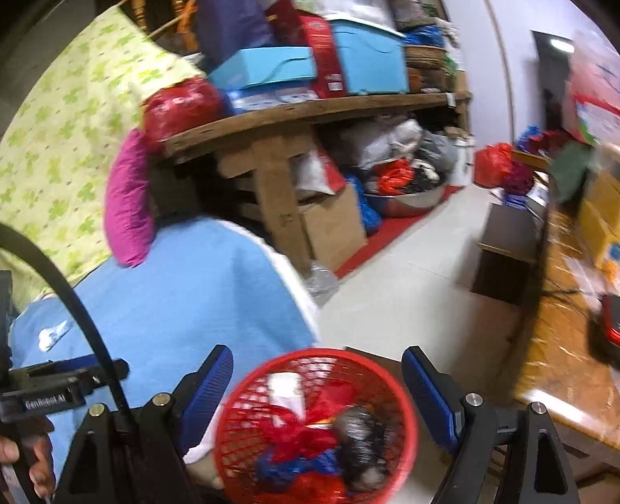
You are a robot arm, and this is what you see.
the dark grey wad at column 358, row 435 depth value - 23.2 centimetres.
the blue bag at column 298, row 466 depth value - 22.4 centimetres.
the wooden shelf at column 310, row 108 depth value - 62.5 centimetres.
the surface at column 288, row 201 depth value - 71.8 centimetres.
the red basket at column 237, row 403 depth value - 28.2 centimetres.
the surface at column 481, row 261 depth value - 66.7 centimetres.
